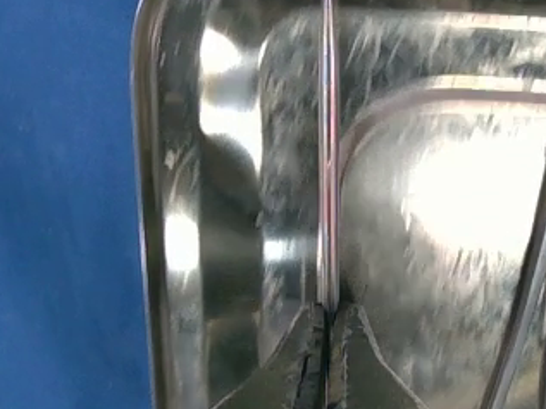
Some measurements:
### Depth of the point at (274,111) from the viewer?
Roughly 13.9 cm from the viewpoint.

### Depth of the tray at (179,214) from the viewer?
Roughly 14.5 cm from the viewpoint.

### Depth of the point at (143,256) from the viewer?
Roughly 14.8 cm from the viewpoint.

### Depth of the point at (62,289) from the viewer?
Roughly 15.5 cm from the viewpoint.

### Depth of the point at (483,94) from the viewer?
Roughly 13.3 cm from the viewpoint.

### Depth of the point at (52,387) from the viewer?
Roughly 16.4 cm from the viewpoint.

